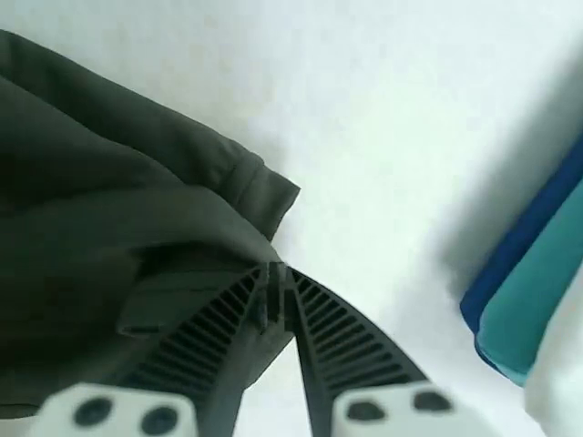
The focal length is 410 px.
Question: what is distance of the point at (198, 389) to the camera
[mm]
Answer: approx. 82 mm

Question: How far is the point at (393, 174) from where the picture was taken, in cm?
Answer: approx. 16.9 cm

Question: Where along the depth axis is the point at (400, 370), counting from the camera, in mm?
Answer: approx. 86 mm

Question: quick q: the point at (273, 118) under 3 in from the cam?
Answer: no

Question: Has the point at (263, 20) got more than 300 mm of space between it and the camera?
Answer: no

